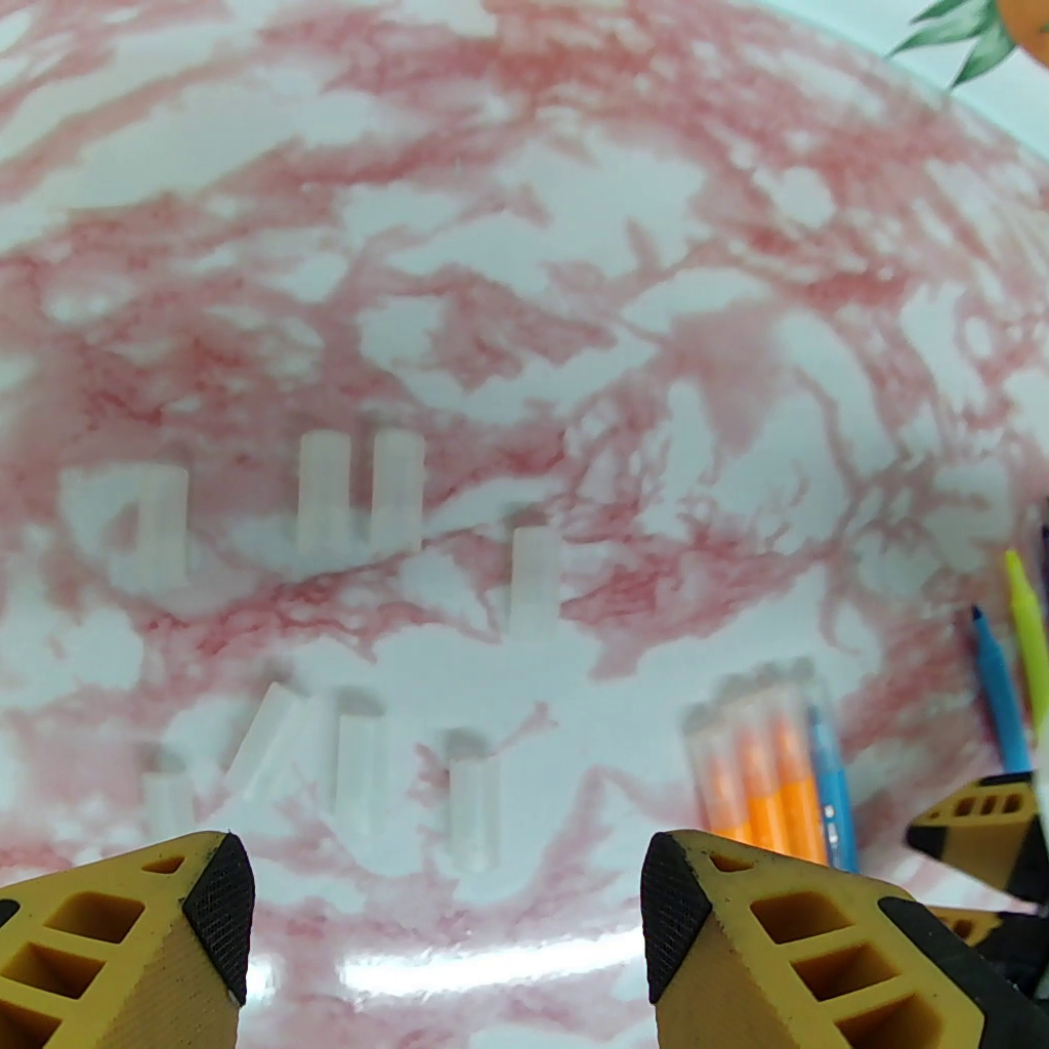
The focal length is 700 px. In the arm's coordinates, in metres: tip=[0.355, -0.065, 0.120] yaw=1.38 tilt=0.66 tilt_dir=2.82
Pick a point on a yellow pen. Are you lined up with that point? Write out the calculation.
Yellow pen: pixel (1022, 621)
Spot straight below the gripper: (368, 746)
Gap right in the picture ≈ 0.314 m
Gap up in the picture ≈ 0.026 m
Picture right, in the arm's axes = (cos(yaw), sin(yaw)) = (cos(1.38), sin(1.38)) = (0.190, 0.982)
Picture up, in the arm's axes = (-sin(yaw), cos(yaw)) = (-0.982, 0.190)
Move = gap right × picture right + gap up × picture up = 0.314 × (0.190, 0.982) + 0.026 × (-0.982, 0.190) = (0.034, 0.313) m
Target = tip + move = (0.355, -0.065) + (0.034, 0.313) = (0.389, 0.248) m
Length of the move = √(0.034² + 0.313²) = 0.315 m
Lined up (within 0.02 m)? 0.315 ≥ 0.02, so no
